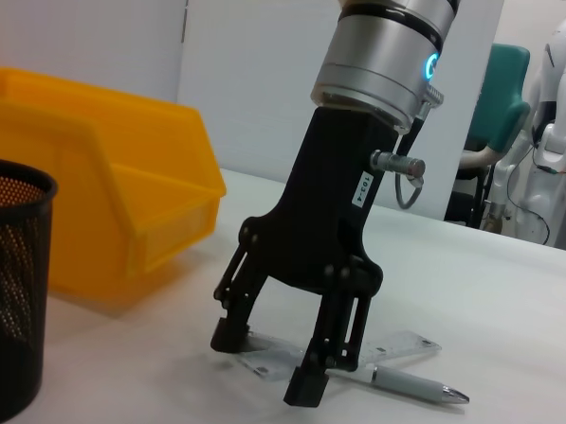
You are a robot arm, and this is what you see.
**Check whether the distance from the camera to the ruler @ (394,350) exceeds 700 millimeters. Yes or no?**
No

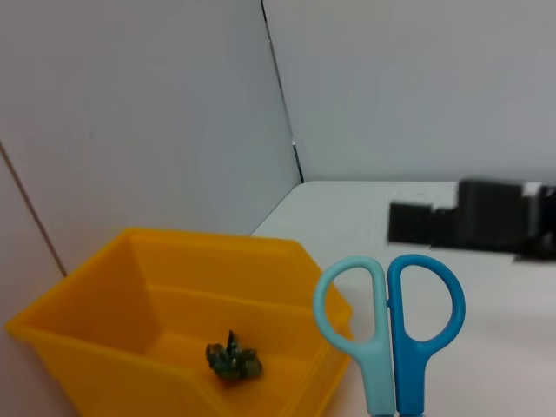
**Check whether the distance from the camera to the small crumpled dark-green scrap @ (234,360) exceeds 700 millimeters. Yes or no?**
No

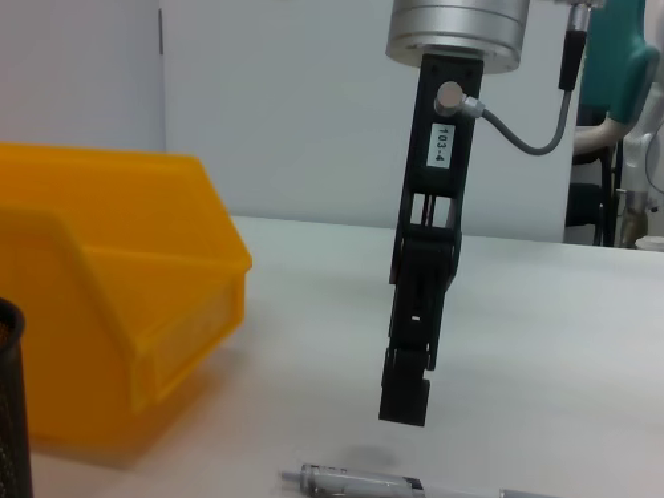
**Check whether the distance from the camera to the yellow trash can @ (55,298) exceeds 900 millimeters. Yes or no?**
No

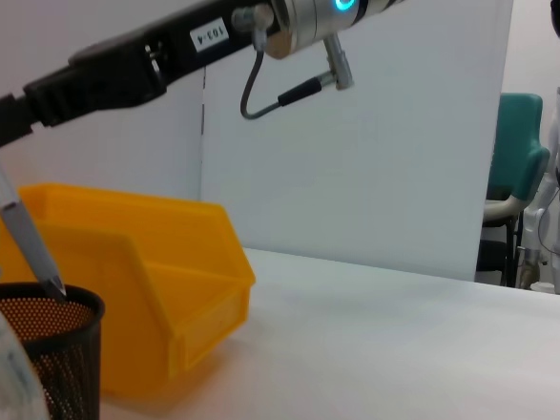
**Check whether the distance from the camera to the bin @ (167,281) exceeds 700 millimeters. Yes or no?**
No

